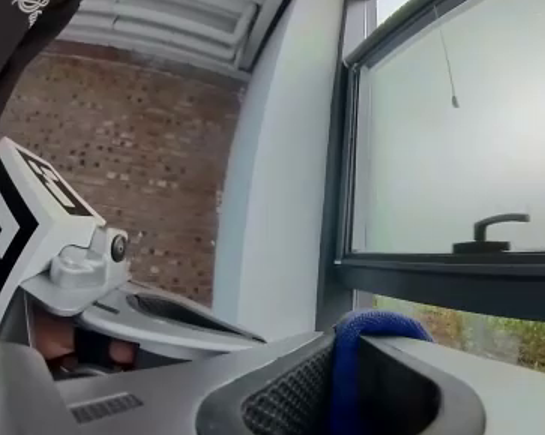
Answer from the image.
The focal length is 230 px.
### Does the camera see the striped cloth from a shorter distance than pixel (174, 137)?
I don't see any striped cloth in this image.

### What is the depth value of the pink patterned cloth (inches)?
I can't answer that: there isn't a pink patterned cloth in the photo.

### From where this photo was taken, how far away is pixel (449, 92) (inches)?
15.8 inches.

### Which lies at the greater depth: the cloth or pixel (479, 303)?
Pixel (479, 303).

